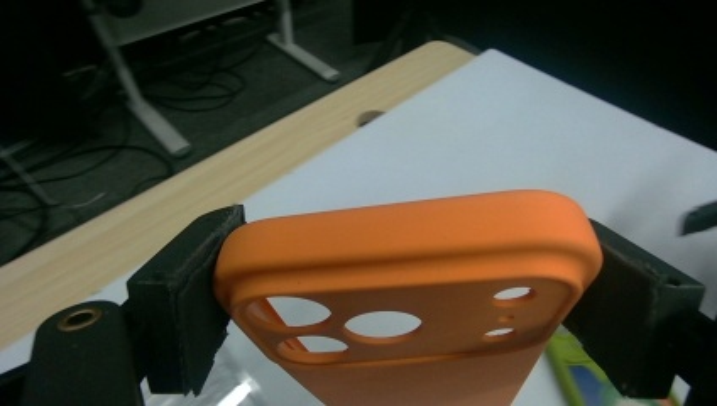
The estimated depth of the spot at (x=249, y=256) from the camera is 2.8 in.
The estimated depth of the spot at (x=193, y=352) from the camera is 2.8 in.
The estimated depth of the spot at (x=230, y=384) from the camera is 10.2 in.
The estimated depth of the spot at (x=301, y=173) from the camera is 15.4 in.
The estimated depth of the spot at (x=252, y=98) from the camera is 63.4 in.
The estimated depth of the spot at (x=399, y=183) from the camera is 15.2 in.
